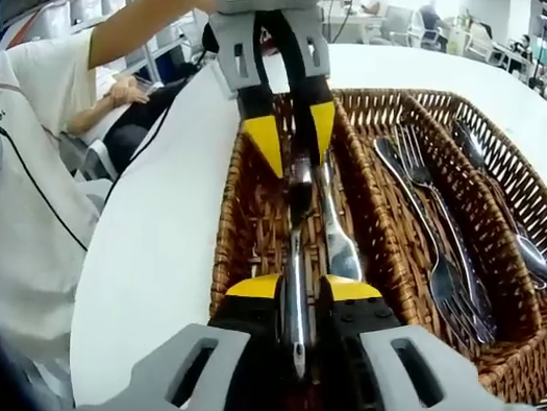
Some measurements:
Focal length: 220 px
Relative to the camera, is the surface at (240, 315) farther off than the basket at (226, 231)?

No

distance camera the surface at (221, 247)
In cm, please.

I'd say 10.5 cm.

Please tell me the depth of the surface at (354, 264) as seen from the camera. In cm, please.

Estimated at 12.9 cm.

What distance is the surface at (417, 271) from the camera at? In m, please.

Roughly 0.117 m from the viewpoint.

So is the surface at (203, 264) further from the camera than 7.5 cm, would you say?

Yes

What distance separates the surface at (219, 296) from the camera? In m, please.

It's 0.091 m away.

